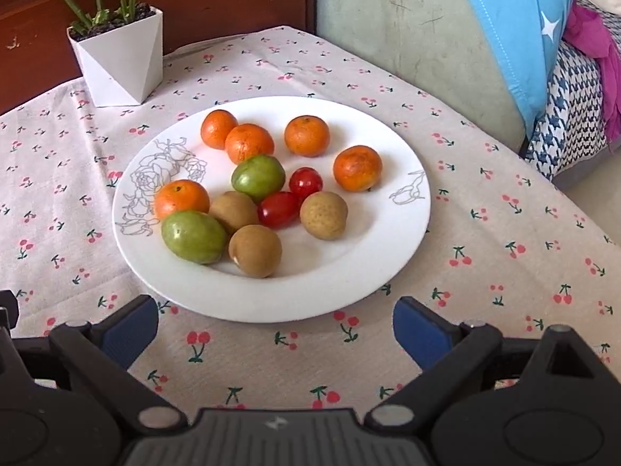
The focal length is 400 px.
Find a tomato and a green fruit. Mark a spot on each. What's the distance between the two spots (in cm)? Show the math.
Tomato: pixel (279, 208), depth ~ 22.9 cm
Green fruit: pixel (196, 237), depth ~ 20.3 cm
Difference in the image plane ~ 4.6 cm
Depth difference = 22.9 - 20.3 = 2.6 cm
Straight-line distance = sqrt(difference in the image plane**2 + depth difference**2) = sqrt(4.6**2 + 2.6**2) = 5.3 cm
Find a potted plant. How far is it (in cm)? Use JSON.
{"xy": [116, 47], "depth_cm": 31.8}
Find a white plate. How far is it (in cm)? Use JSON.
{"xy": [320, 278], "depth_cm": 20.4}
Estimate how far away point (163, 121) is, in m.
0.339
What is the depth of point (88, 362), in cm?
6.9
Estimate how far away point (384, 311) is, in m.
0.201
